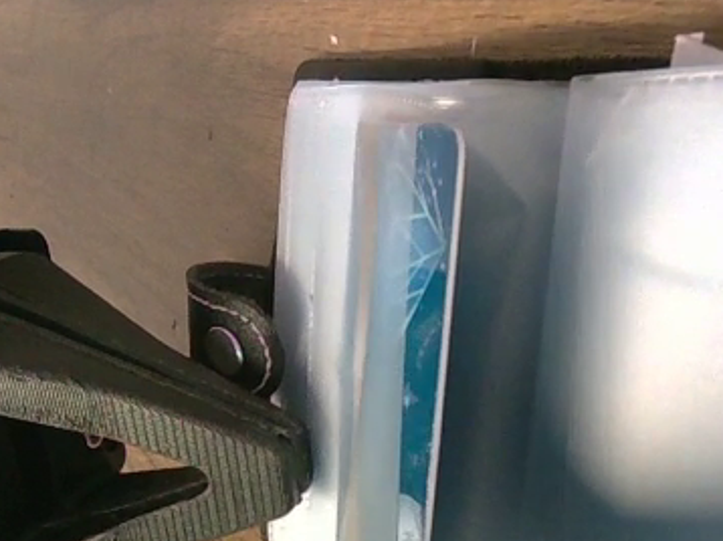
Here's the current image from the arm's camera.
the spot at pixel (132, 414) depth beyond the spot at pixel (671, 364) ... 57 mm
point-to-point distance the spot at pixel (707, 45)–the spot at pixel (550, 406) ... 46 mm
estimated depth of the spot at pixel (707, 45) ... 90 mm
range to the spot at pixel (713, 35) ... 90 mm
